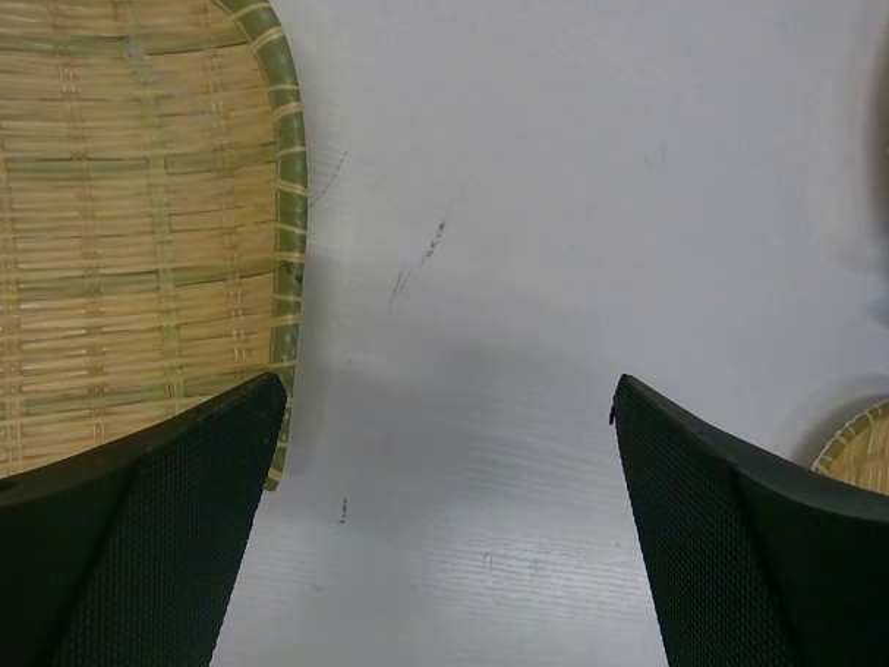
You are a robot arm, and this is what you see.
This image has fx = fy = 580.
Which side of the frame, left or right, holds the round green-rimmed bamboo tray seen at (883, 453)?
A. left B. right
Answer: B.
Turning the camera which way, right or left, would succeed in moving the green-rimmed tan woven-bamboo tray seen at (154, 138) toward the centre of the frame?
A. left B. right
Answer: A.
